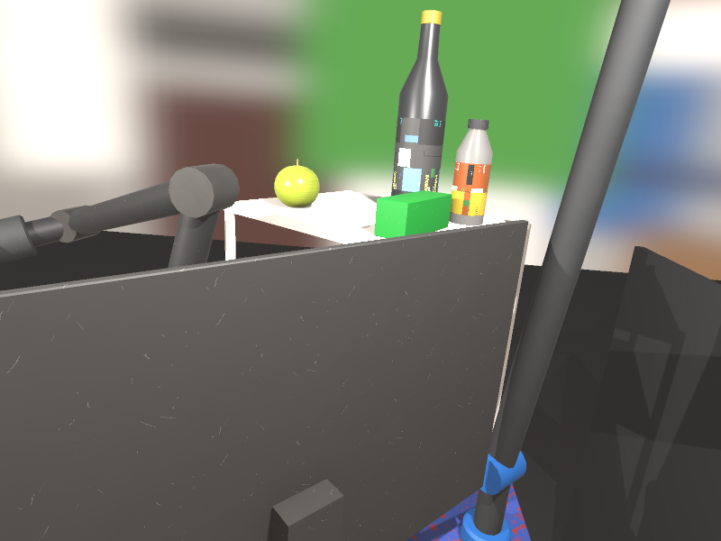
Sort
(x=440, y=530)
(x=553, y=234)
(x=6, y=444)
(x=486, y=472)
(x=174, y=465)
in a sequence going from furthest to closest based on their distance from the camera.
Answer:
(x=440, y=530)
(x=486, y=472)
(x=553, y=234)
(x=174, y=465)
(x=6, y=444)

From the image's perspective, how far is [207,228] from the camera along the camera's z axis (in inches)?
21.32

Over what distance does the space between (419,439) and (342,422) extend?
127 mm

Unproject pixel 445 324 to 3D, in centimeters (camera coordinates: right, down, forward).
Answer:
(8.6, 5.4, 47.7)

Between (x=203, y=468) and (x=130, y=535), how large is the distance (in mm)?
58

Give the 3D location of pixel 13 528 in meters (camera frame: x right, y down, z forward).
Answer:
(-0.195, 0.145, 0.264)

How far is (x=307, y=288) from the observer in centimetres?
35.2

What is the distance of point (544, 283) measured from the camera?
1.788 ft

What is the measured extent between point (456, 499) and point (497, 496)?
0.09m

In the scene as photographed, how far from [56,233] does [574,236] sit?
2.581 feet

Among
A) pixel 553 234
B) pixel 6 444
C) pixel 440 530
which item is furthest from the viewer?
pixel 440 530

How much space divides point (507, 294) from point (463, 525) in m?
0.38

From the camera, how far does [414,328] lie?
0.45 m

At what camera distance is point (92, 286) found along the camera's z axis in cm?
25.6

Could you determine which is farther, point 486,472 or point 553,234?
point 486,472

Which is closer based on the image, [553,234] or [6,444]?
[6,444]

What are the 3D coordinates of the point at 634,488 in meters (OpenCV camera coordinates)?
(0.625, 0.497, 1.075)

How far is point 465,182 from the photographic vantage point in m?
0.70

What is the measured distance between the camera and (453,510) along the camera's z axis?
759 millimetres

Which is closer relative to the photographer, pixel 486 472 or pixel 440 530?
pixel 486 472

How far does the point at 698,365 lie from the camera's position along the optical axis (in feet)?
2.93

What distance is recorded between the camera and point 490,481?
63.9 cm
